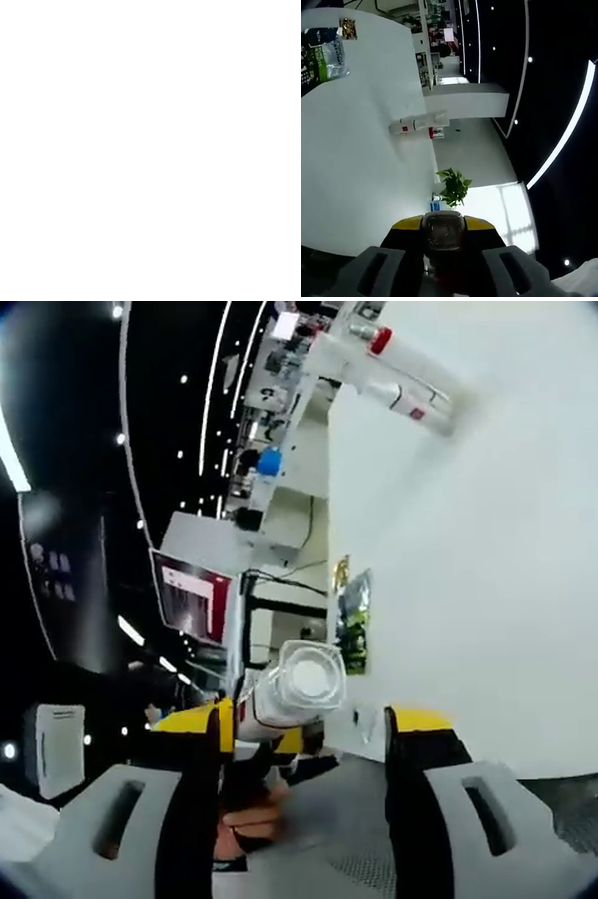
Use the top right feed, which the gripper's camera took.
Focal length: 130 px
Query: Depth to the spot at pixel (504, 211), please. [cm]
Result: 242.3 centimetres
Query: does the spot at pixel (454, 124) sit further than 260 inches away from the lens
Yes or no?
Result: no
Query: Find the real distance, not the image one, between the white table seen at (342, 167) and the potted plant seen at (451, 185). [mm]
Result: 1119 millimetres
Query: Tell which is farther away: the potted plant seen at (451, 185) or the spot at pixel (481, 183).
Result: the spot at pixel (481, 183)
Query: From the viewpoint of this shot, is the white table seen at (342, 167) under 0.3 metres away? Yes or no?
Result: yes
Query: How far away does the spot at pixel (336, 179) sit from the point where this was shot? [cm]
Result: 14.0 centimetres
